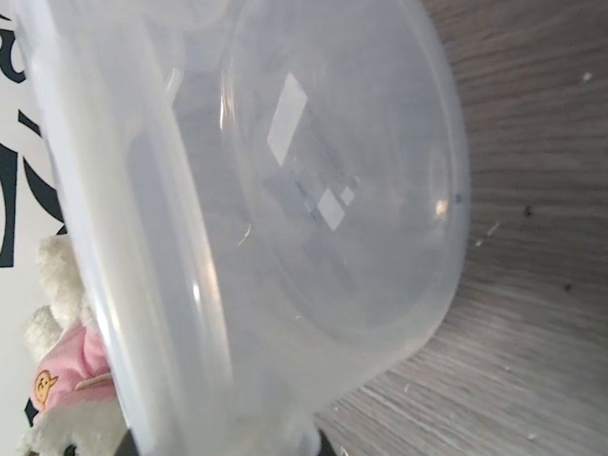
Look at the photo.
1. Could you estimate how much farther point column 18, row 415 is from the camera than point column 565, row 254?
49.3 cm.
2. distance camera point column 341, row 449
18.1 cm.
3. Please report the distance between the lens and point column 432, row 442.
14.5 cm.
